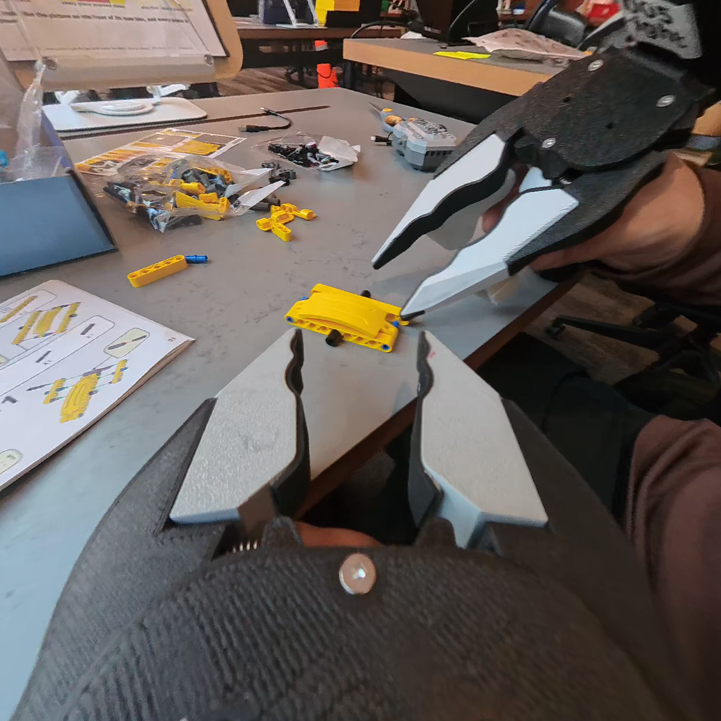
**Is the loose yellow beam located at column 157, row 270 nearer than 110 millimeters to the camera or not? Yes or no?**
No.

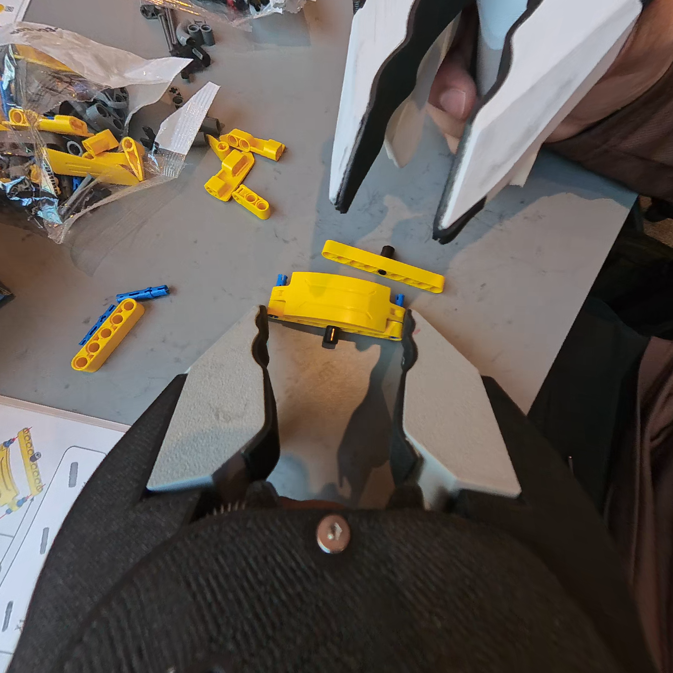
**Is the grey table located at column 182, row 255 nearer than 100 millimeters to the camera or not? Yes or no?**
No.

